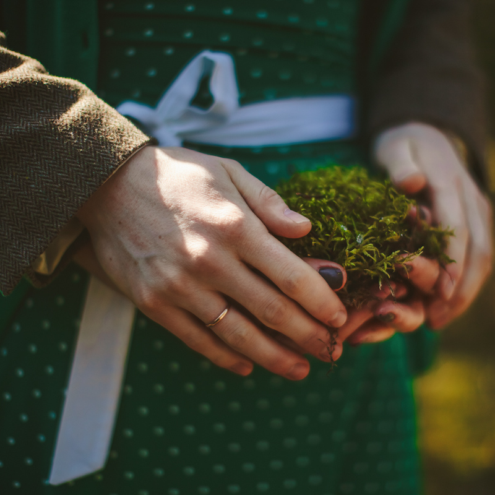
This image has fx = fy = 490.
more distant of the clump of green moss / the spot at (161, 83): the spot at (161, 83)
Distance (the clump of green moss at (359, 227), the spot at (164, 177)): 5.1 inches
the spot at (198, 286) ↔ the spot at (172, 218) distance: 1.7 inches
the spot at (198, 286) z distance from camera: 11.7 inches
the spot at (172, 218) depth estimate: 11.6 inches
the spot at (164, 177) camera distance: 11.9 inches
